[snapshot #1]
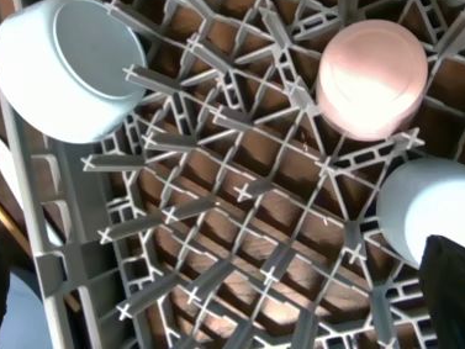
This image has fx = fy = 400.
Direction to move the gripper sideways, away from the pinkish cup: left.
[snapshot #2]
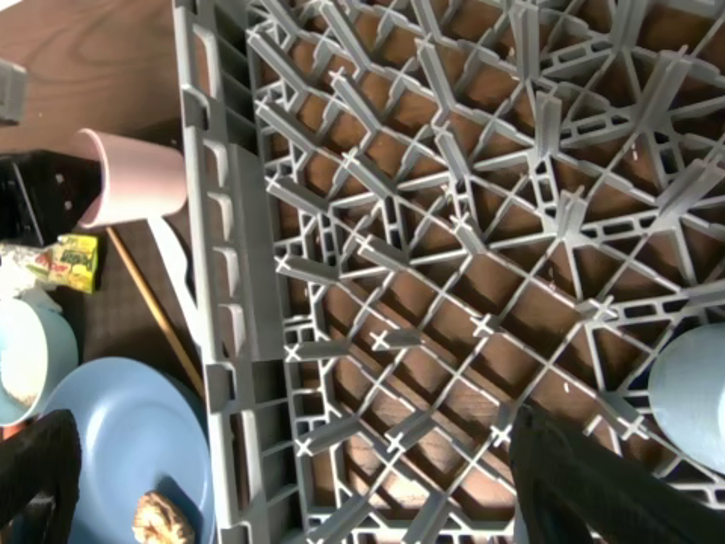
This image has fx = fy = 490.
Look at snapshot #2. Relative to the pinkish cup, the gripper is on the right.
